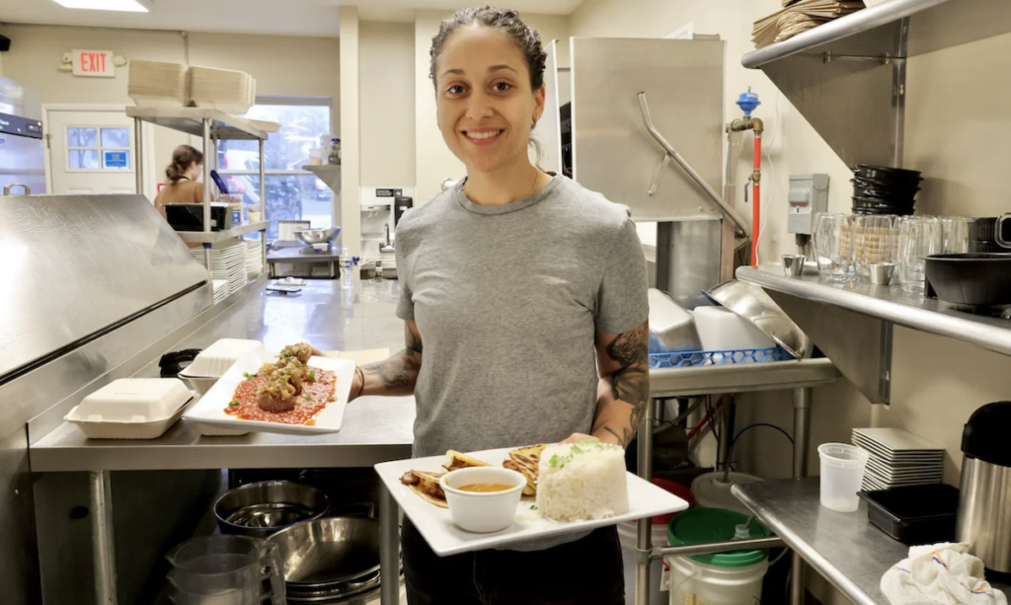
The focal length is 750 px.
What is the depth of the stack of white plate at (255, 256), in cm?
418.0
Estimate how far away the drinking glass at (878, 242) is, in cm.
166.1
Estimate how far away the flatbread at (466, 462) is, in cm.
122.1
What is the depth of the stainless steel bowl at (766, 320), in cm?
232.0
